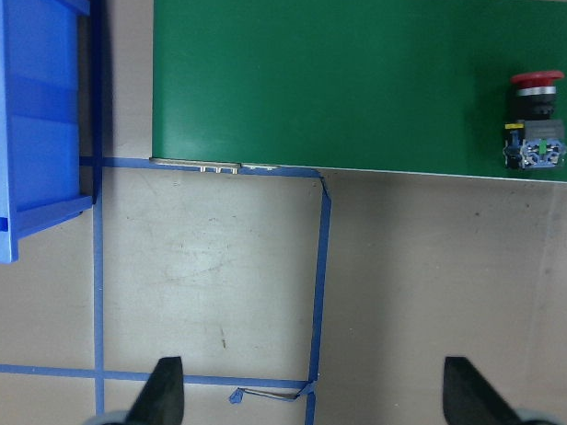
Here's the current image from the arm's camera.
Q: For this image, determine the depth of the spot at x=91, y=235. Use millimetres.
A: 457 mm.
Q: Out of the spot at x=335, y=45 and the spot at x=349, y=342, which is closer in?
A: The spot at x=335, y=45.
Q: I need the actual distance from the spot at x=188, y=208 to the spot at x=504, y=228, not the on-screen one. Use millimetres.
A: 338 mm.
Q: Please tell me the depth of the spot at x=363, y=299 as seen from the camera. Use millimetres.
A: 468 mm.
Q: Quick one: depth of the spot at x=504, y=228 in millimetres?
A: 455 mm.
